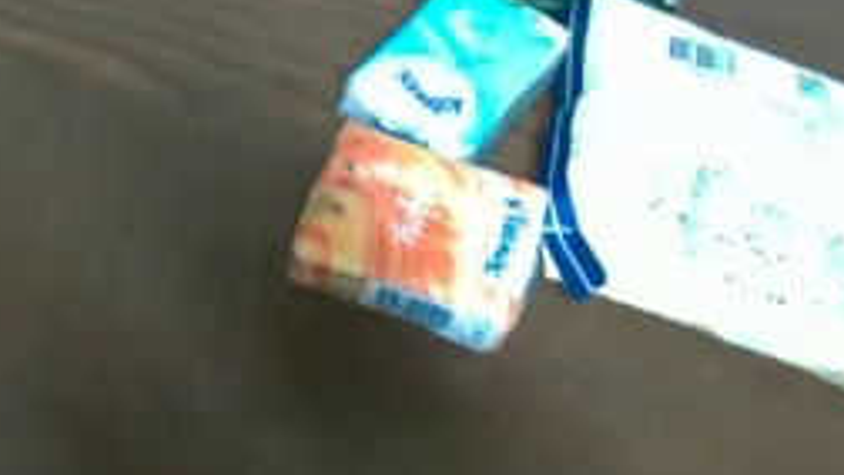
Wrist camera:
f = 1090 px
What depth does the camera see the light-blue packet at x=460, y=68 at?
Approximately 37.3 cm.

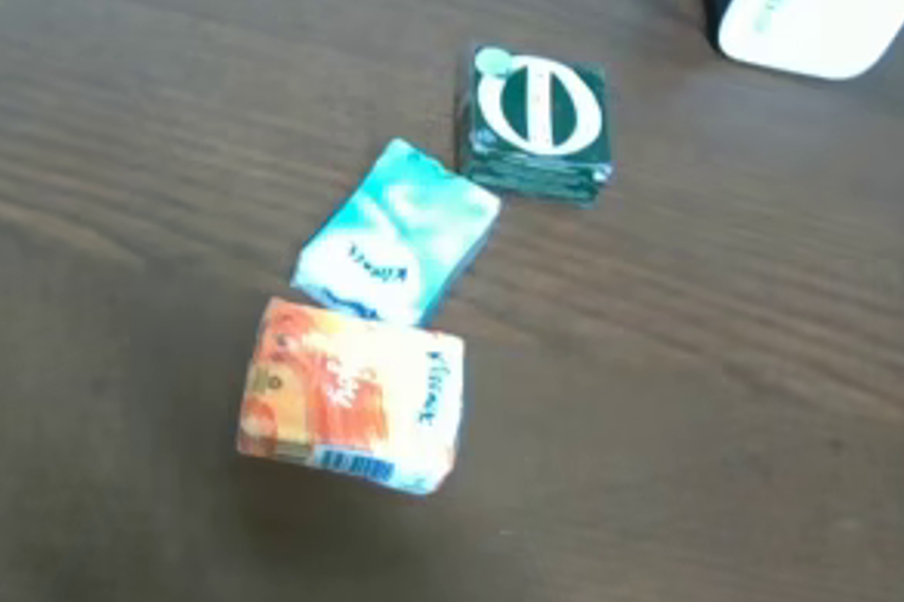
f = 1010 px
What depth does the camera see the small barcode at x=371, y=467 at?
Approximately 34.7 cm.

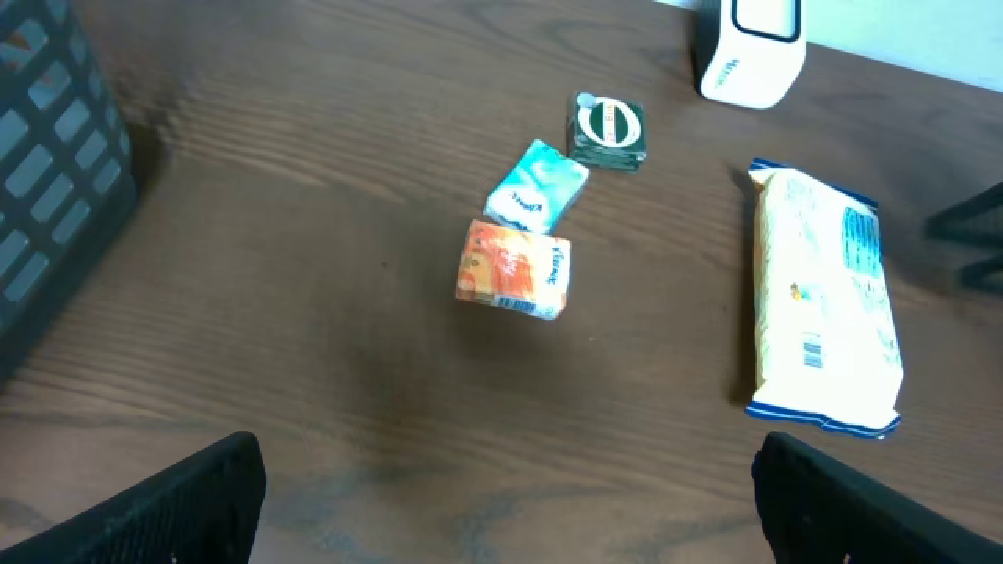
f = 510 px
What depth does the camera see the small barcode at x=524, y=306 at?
Approximately 34.6 cm.

